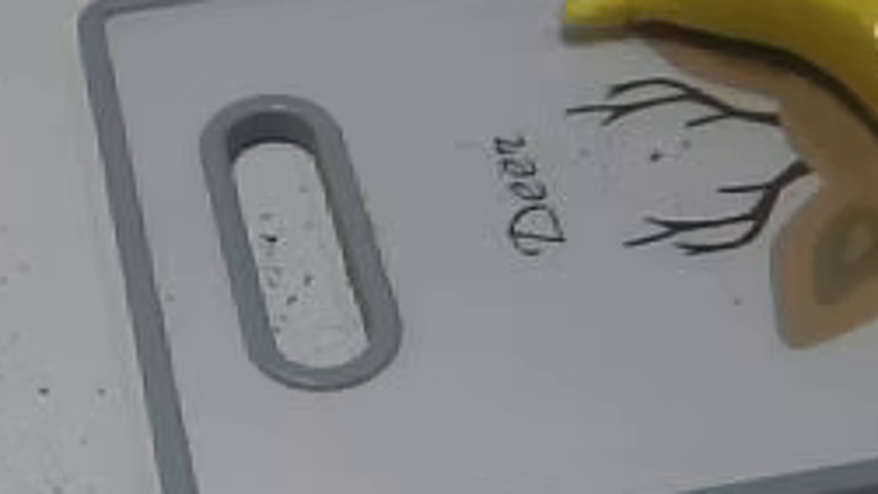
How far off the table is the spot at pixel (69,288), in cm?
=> 0.0 cm
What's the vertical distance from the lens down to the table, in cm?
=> 33.8 cm
